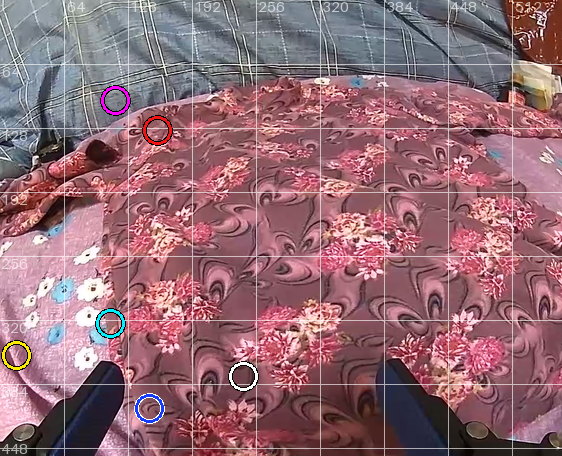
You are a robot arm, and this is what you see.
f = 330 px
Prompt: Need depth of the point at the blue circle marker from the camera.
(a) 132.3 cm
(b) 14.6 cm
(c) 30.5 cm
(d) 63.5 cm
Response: (b)

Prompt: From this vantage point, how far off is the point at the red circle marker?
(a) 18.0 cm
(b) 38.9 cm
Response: (b)

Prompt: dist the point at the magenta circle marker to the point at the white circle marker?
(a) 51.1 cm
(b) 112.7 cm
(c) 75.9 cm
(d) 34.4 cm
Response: (a)

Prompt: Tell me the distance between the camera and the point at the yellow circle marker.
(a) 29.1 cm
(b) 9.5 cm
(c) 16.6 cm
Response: (c)

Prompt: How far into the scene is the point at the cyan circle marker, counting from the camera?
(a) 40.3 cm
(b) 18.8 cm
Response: (b)

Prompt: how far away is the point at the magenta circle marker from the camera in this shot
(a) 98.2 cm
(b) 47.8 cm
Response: (b)

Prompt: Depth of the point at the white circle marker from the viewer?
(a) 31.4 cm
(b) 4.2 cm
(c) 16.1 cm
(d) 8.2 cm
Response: (c)

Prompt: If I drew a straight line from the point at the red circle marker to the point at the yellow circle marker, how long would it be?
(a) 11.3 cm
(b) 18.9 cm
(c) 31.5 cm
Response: (c)

